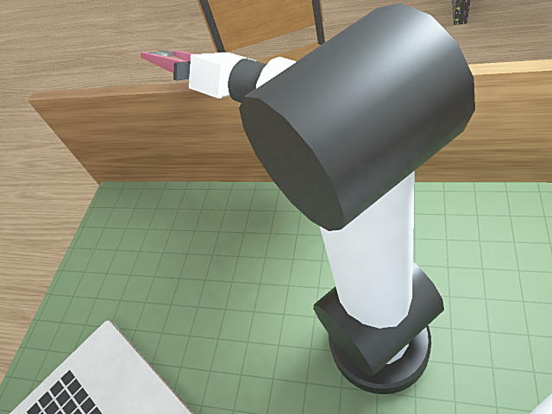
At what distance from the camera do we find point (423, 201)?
2.251 ft

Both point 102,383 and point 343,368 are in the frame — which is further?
point 102,383

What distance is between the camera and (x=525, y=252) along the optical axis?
604 mm

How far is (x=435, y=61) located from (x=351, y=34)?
0.048 m

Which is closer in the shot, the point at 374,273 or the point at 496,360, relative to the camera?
the point at 374,273

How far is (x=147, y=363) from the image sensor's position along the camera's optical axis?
613 mm

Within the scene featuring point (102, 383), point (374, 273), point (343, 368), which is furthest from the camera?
point (102, 383)

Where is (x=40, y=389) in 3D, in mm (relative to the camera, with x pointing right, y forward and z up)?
(-333, 623, -257)

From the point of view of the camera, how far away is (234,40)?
164.3 cm

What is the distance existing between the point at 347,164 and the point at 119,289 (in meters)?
0.587

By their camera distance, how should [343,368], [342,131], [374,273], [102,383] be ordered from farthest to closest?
[102,383], [343,368], [374,273], [342,131]

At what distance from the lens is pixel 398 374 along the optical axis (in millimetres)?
514

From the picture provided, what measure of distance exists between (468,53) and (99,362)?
7.242 feet

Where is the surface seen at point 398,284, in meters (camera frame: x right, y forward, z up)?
(0.103, 0.374, -0.065)

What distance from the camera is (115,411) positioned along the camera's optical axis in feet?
1.910

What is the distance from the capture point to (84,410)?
59.0 centimetres

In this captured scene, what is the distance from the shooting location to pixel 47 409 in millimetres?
603

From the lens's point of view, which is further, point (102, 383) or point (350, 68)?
point (102, 383)

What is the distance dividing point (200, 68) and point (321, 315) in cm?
31.0

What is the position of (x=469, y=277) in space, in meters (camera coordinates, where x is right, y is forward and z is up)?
(0.263, 0.600, -0.096)

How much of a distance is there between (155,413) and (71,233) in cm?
167.8

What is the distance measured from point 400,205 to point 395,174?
5.7 cm

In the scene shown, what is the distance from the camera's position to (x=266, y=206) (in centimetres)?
74.5
